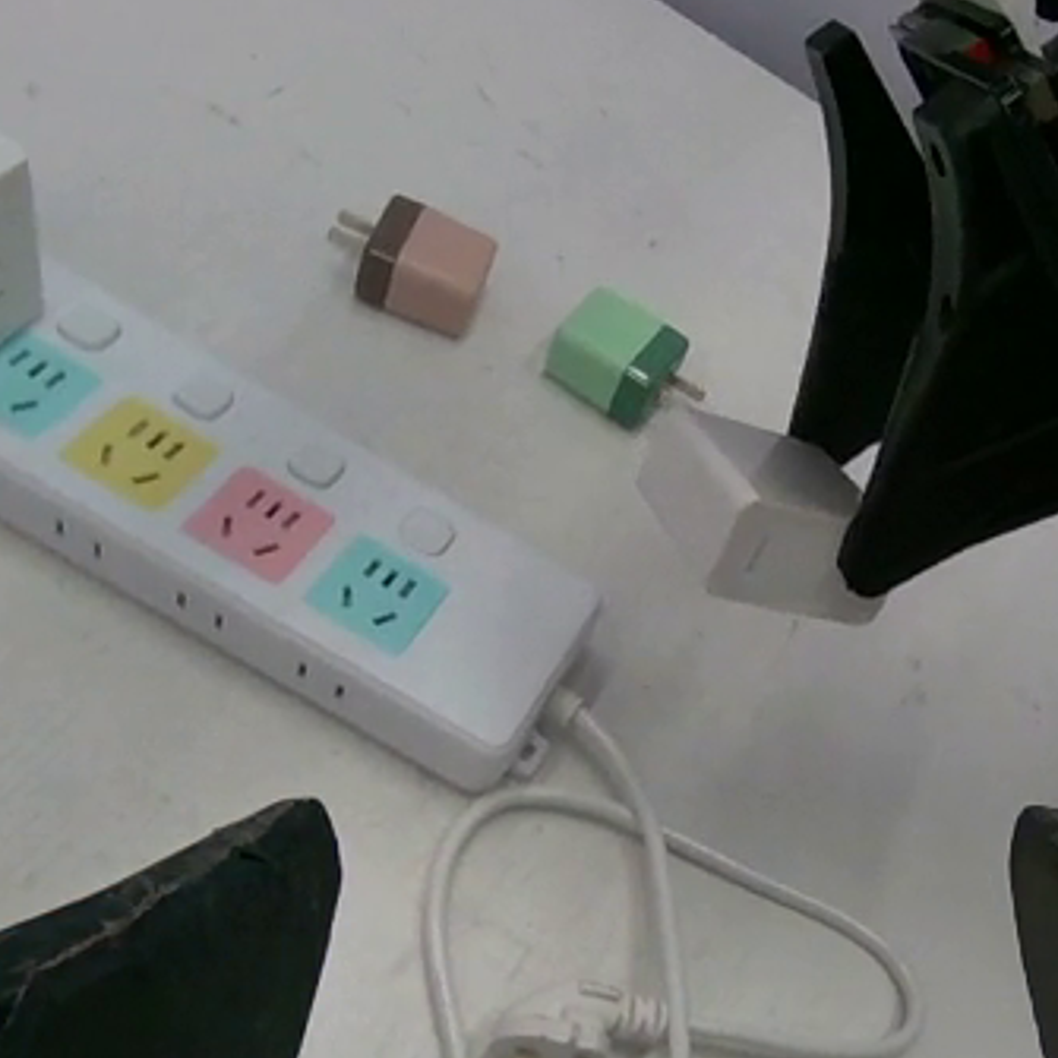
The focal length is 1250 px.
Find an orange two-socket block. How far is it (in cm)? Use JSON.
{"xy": [424, 263], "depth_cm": 47.2}
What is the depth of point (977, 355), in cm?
28.1
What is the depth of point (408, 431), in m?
0.461
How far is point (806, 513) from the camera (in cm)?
30.9
